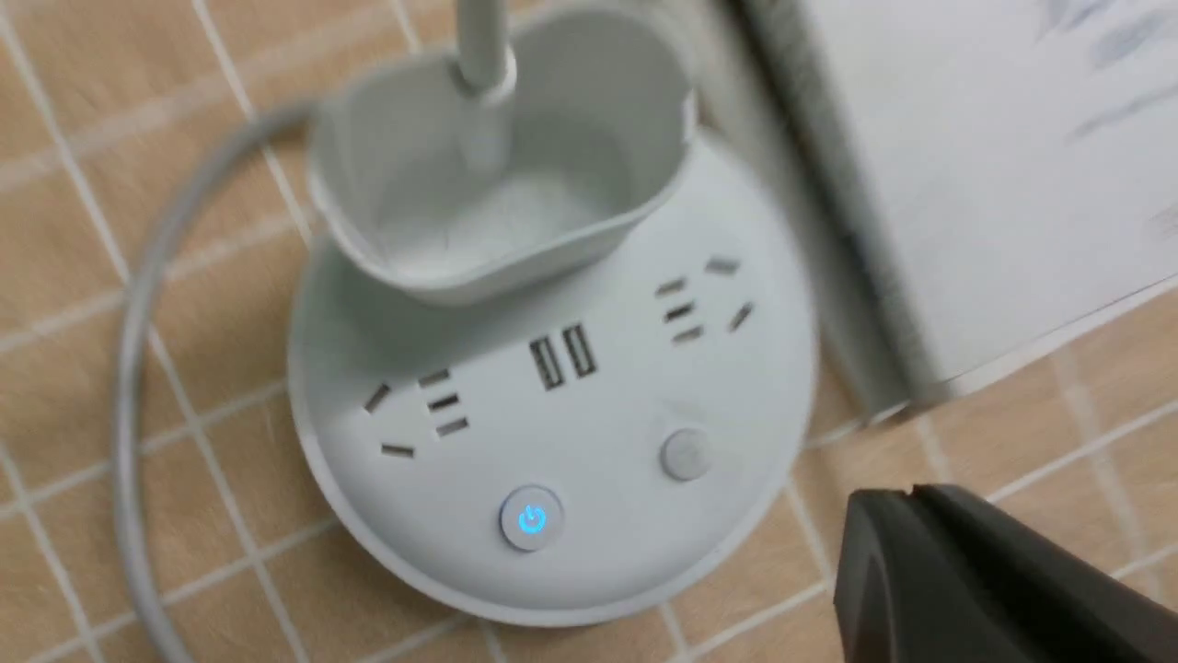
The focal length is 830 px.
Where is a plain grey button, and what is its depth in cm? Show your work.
Location: (687, 453)
Endpoints: (681, 430), (686, 481)
Span in the image = sqrt((686 - 681)^2 + (481 - 430)^2) = 51 px
Physical span: about 1.3 cm
Distance = focal length * physical span / span in the image = 830 * 1.3 / 51 = 21.2 cm
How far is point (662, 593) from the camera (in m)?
0.220
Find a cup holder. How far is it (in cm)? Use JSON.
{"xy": [497, 183], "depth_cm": 20.4}
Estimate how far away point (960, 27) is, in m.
0.234
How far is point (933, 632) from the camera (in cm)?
8.7
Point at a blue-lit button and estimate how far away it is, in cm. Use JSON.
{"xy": [532, 518], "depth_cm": 21.0}
